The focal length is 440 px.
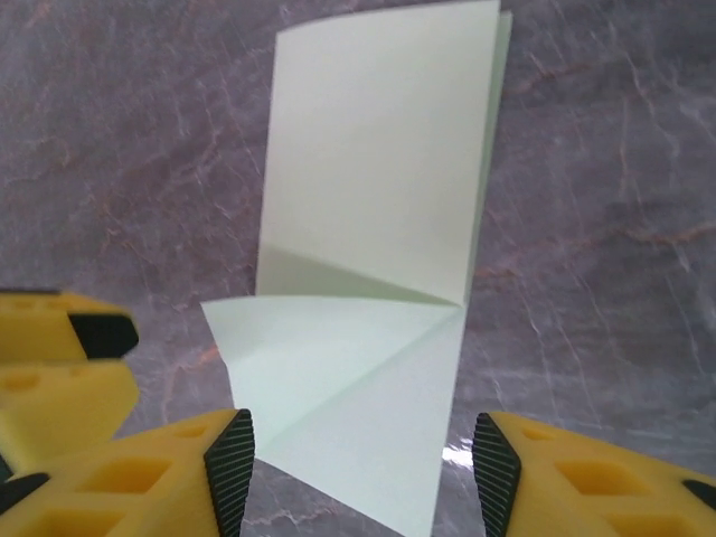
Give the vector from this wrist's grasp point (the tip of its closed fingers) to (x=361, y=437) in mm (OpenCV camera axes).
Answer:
(-1, 35, 82)

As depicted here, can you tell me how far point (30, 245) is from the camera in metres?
0.32

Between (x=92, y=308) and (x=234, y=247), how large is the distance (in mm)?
63

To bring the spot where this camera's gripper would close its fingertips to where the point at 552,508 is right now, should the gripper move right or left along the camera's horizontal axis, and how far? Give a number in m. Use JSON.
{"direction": "right", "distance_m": 0.025}

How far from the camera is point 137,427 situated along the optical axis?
0.26 meters

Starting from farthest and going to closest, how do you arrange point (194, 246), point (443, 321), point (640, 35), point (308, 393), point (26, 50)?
point (26, 50), point (194, 246), point (308, 393), point (443, 321), point (640, 35)

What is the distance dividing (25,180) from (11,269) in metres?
0.07

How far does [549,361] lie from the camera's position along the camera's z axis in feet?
0.45

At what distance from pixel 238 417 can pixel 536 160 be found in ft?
0.37

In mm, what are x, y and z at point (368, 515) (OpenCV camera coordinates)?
(2, 102, 177)

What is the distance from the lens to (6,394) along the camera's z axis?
0.11 metres

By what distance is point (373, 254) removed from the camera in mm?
168

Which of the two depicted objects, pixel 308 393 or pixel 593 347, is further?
pixel 308 393

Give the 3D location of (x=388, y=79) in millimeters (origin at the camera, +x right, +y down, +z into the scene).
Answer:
(10, -68, 160)

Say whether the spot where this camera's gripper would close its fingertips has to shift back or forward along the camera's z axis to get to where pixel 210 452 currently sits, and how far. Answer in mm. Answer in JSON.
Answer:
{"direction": "back", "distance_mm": 22}

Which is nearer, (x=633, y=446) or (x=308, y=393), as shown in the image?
(x=633, y=446)

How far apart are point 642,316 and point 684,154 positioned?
0.04 meters

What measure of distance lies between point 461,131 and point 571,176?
0.04m

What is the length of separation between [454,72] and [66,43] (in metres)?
0.26

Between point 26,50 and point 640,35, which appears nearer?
point 640,35

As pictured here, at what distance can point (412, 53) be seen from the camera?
15.4 centimetres

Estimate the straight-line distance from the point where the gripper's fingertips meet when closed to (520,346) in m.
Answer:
0.07

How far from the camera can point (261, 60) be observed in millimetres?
191

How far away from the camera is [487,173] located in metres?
0.14

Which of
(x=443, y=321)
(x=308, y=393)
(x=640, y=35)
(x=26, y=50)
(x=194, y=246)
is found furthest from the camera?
(x=26, y=50)

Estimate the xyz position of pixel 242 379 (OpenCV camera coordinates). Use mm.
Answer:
(-58, 55, 209)

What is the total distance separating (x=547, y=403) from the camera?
138 mm
